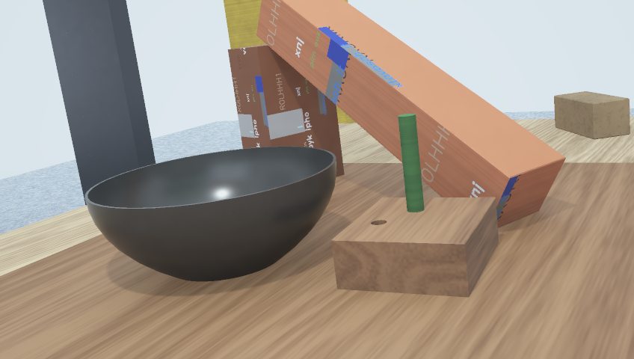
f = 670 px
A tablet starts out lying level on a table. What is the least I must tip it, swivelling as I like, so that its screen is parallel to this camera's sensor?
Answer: 77 degrees
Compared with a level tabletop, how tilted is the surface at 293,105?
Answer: 90 degrees
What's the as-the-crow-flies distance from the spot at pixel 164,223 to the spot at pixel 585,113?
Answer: 41.6 cm
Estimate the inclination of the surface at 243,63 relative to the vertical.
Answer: 0 degrees
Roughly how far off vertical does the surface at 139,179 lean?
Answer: 8 degrees
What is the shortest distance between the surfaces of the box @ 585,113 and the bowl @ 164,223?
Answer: 28.6 cm
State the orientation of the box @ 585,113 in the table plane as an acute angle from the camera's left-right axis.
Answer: 85 degrees
